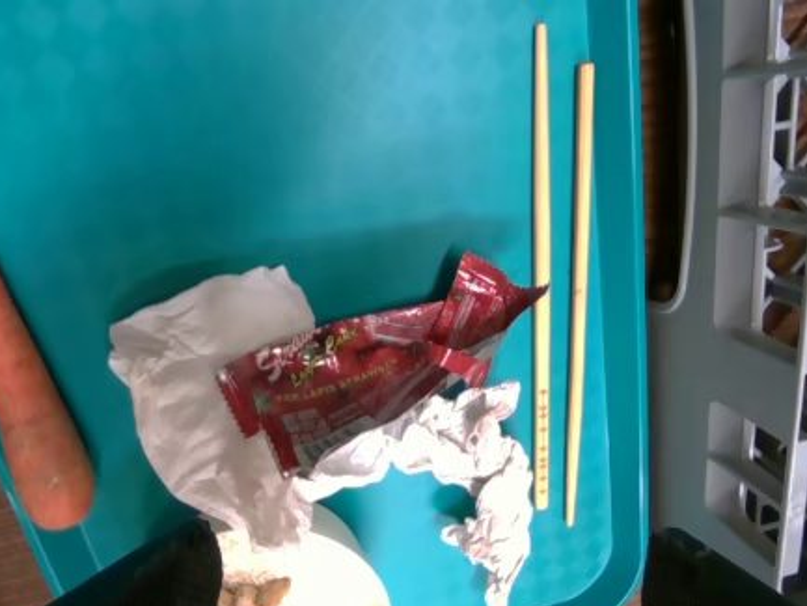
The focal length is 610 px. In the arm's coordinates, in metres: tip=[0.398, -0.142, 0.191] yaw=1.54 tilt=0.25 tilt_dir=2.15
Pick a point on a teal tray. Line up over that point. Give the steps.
Teal tray: at (164, 142)
Where the gripper would land: (345, 283)
Gap right in the picture ≈ -0.070 m
Gap up in the picture ≈ 0.061 m
Picture right, in the arm's axes = (cos(yaw), sin(yaw)) = (cos(1.54), sin(1.54)) = (0.031, 1.000)
Picture up, in the arm's axes = (-sin(yaw), cos(yaw)) = (-1.000, 0.031)
Move = gap right · picture right + gap up · picture up = -0.070 · (0.031, 1.000) + 0.061 · (-1.000, 0.031) = (-0.063, -0.068) m
Target = tip + move = (0.398, -0.142) + (-0.063, -0.068) = (0.335, -0.210) m
Distance to move = √((-0.063)² + (-0.068)²) = 0.093 m
Already lined up (within 0.02 m)? 0.093 ≥ 0.02, so no
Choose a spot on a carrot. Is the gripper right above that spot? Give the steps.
Carrot: at (41, 439)
Where the gripper would land: (345, 283)
Gap right in the picture ≈ -0.127 m
Gap up in the picture ≈ -0.055 m
Picture right, in the arm's axes = (cos(yaw), sin(yaw)) = (cos(1.54), sin(1.54)) = (0.031, 1.000)
Picture up, in the arm's axes = (-sin(yaw), cos(yaw)) = (-1.000, 0.031)
Move = gap right · picture right + gap up · picture up = -0.127 · (0.031, 1.000) + (-0.055) · (-1.000, 0.031) = (0.051, -0.129) m
Target = tip + move = (0.398, -0.142) + (0.051, -0.129) = (0.449, -0.271) m
Distance to move = √(0.051² + (-0.129)²) = 0.139 m
Lined up (within 0.02 m)? 0.139 ≥ 0.02, so no
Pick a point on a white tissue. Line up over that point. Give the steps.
White tissue: at (243, 310)
Where the gripper would land: (345, 283)
Gap right in the picture ≈ -0.045 m
Gap up in the picture ≈ -0.007 m
Picture right, in the arm's axes = (cos(yaw), sin(yaw)) = (cos(1.54), sin(1.54)) = (0.031, 1.000)
Picture up, in the arm's axes = (-sin(yaw), cos(yaw)) = (-1.000, 0.031)
Move = gap right · picture right + gap up · picture up = -0.045 · (0.031, 1.000) + (-0.007) · (-1.000, 0.031) = (0.006, -0.045) m
Target = tip + move = (0.398, -0.142) + (0.006, -0.045) = (0.404, -0.187) m
Distance to move = √(0.006² + (-0.045)²) = 0.045 m
Already lined up (within 0.02 m)? 0.045 ≥ 0.02, so no
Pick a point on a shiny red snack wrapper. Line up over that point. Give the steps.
Shiny red snack wrapper: at (330, 383)
Where the gripper would land: (345, 283)
Gap right in the picture ≈ -0.010 m
Gap up in the picture ≈ -0.034 m
Picture right, in the arm's axes = (cos(yaw), sin(yaw)) = (cos(1.54), sin(1.54)) = (0.031, 1.000)
Picture up, in the arm's axes = (-sin(yaw), cos(yaw)) = (-1.000, 0.031)
Move = gap right · picture right + gap up · picture up = -0.010 · (0.031, 1.000) + (-0.034) · (-1.000, 0.031) = (0.034, -0.011) m
Target = tip + move = (0.398, -0.142) + (0.034, -0.011) = (0.432, -0.153) m
Distance to move = √(0.034² + (-0.011)²) = 0.036 m
Already lined up (within 0.02 m)? 0.036 ≥ 0.02, so no
